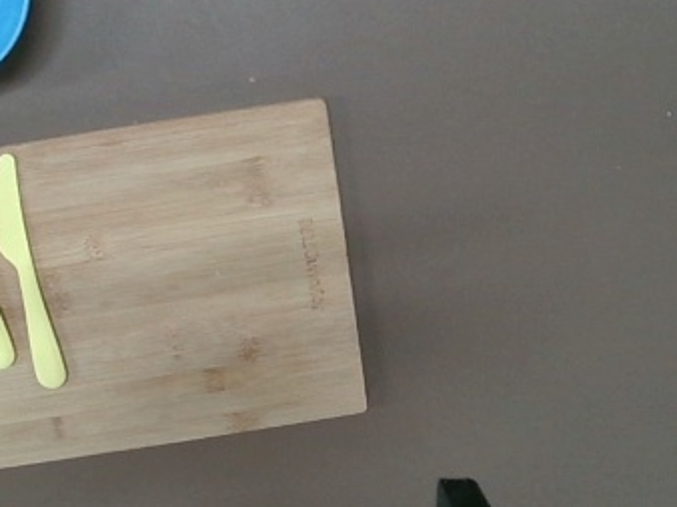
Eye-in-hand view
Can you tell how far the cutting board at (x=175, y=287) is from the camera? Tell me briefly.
The cutting board at (x=175, y=287) is at a depth of 55.7 centimeters.
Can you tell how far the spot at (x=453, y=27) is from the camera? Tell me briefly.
The spot at (x=453, y=27) is at a depth of 55.6 centimeters.
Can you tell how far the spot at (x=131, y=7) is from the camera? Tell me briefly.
The spot at (x=131, y=7) is at a depth of 52.1 centimeters.
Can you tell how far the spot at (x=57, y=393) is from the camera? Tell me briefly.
The spot at (x=57, y=393) is at a depth of 56.3 centimeters.
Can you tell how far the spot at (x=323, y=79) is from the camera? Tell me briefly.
The spot at (x=323, y=79) is at a depth of 55.1 centimeters.
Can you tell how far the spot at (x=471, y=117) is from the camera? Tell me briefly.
The spot at (x=471, y=117) is at a depth of 57.2 centimeters.
